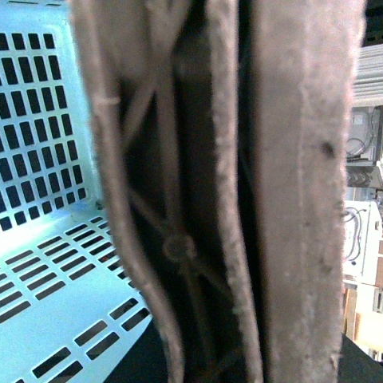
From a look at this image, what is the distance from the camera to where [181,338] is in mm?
62

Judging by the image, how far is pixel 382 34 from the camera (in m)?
0.610

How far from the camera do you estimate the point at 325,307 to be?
2.11 inches

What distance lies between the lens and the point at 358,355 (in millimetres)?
59

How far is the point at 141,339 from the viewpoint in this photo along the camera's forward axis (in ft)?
0.207

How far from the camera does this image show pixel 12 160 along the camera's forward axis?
0.134 metres

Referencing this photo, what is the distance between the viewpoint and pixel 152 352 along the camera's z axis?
60 millimetres

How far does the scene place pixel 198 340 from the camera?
6.2cm

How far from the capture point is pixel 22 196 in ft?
0.464
